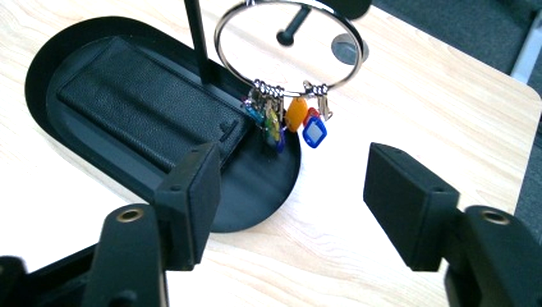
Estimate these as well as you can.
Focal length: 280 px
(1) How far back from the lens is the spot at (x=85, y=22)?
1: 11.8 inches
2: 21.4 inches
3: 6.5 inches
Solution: 1: 11.8 inches
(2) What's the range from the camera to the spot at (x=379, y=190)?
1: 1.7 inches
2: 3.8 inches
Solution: 2: 3.8 inches
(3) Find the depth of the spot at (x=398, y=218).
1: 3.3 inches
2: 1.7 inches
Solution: 1: 3.3 inches
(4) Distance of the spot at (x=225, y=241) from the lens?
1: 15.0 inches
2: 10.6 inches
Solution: 2: 10.6 inches
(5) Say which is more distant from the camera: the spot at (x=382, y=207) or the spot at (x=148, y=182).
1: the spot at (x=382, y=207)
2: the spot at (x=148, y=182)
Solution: 2: the spot at (x=148, y=182)
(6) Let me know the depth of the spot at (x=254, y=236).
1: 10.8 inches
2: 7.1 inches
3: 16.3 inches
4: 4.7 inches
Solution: 1: 10.8 inches
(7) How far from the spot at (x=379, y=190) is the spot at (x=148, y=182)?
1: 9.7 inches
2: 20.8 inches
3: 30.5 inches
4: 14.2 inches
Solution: 1: 9.7 inches
